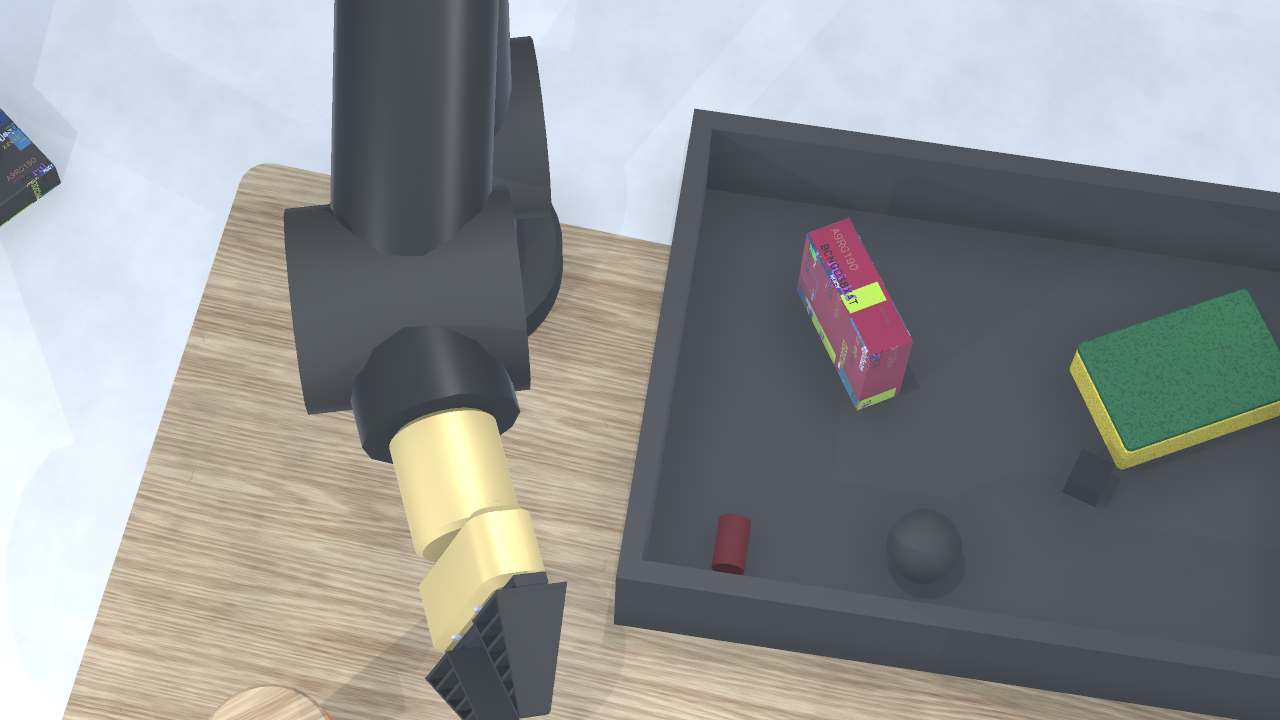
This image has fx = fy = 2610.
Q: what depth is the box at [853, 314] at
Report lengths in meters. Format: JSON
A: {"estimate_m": 1.49}
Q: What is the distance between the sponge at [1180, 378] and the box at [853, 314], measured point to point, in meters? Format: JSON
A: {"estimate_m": 0.20}
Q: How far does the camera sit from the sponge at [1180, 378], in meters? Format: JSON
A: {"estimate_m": 1.52}
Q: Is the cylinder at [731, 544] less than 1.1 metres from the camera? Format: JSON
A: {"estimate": false}
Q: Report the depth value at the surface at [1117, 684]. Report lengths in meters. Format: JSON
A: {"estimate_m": 1.45}
